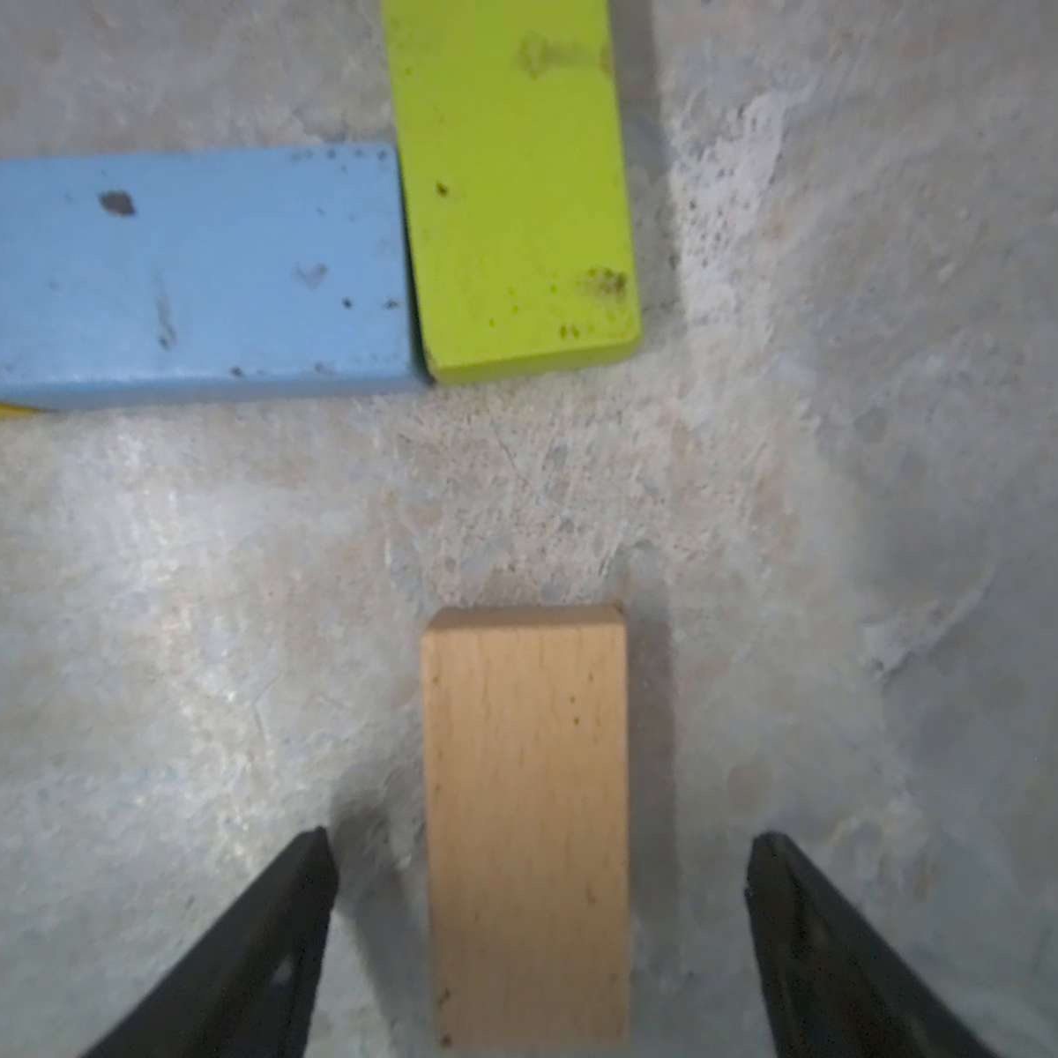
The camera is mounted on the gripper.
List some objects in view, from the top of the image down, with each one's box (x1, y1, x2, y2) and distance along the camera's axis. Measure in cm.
yellow block: [384, 0, 641, 384], 8.0 cm
wooden block: [421, 607, 630, 1047], 8.7 cm

